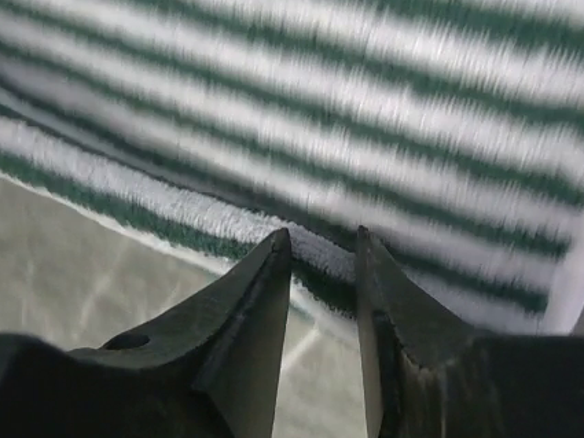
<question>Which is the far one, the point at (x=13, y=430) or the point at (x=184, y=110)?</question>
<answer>point at (x=184, y=110)</answer>
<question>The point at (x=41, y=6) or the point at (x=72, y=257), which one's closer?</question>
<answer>point at (x=41, y=6)</answer>
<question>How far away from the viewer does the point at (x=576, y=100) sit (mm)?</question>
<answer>119</answer>
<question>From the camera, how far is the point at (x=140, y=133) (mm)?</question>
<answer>191</answer>
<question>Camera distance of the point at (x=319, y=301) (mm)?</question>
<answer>169</answer>
